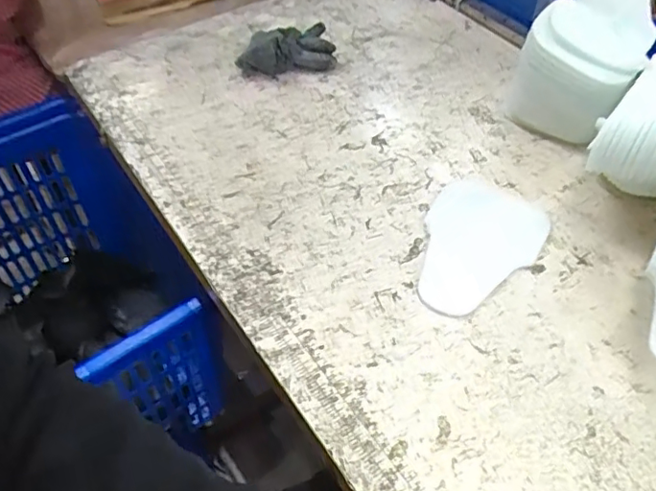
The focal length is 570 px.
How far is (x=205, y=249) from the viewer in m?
0.56

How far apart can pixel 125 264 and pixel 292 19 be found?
563 mm

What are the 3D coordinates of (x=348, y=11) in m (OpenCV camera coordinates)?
(0.033, -0.370, 0.906)

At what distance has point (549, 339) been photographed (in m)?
0.50

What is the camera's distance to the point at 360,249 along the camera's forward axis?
0.56m

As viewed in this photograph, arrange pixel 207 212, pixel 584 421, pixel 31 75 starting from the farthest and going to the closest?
pixel 31 75
pixel 207 212
pixel 584 421

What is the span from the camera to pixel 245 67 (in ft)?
2.44

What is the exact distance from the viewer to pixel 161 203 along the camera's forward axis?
1.997 ft

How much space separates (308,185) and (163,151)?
6.91 inches

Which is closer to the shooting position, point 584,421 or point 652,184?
point 584,421

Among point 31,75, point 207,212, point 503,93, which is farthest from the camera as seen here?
point 31,75

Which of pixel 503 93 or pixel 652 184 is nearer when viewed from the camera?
pixel 652 184

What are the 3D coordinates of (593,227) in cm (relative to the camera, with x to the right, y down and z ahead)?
(27.2, -1.8, 58.7)

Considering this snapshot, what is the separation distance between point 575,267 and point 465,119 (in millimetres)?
244

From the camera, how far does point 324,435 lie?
0.45 m

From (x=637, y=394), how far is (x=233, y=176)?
1.444 feet

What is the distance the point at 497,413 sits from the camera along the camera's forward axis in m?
0.46

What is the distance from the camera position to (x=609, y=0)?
63.5 centimetres

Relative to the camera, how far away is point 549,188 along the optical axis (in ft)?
2.04

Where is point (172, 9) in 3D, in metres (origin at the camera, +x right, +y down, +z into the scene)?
(-0.284, -0.432, 1.044)

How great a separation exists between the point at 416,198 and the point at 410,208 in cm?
1.6

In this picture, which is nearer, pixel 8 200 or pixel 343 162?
pixel 343 162

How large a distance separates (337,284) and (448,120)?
0.29 meters
